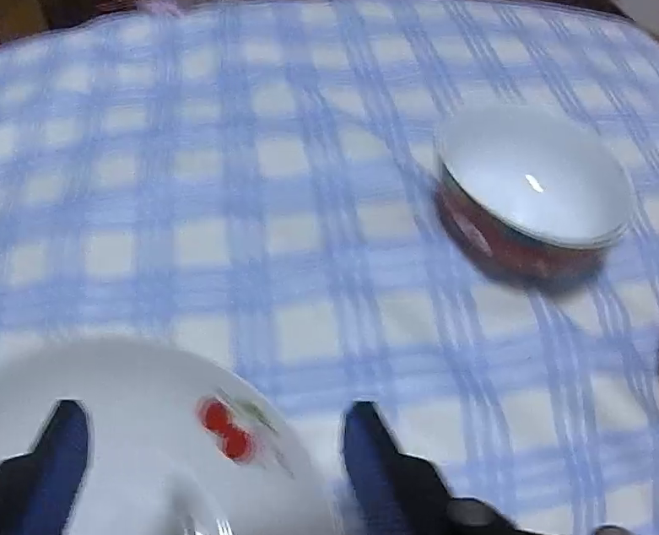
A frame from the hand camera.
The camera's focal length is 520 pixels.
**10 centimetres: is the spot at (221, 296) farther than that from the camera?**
yes

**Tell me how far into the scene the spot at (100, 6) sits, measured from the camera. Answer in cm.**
~106.7 centimetres

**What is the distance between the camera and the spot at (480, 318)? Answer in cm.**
~24.6 centimetres

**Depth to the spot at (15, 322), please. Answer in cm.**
~23.6 centimetres

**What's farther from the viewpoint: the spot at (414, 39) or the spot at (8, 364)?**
the spot at (414, 39)

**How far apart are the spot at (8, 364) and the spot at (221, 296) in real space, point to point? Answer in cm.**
~10.8 centimetres

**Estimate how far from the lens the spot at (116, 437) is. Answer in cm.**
~20.6 centimetres

